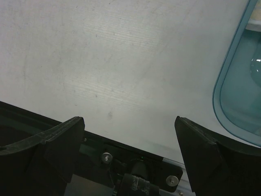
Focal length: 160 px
* **the light blue tray at x=238, y=94 L/R of the fingertips:** right
* **the light blue tray at x=238, y=94 offset from the gripper tips along pointing direction:** 13 cm
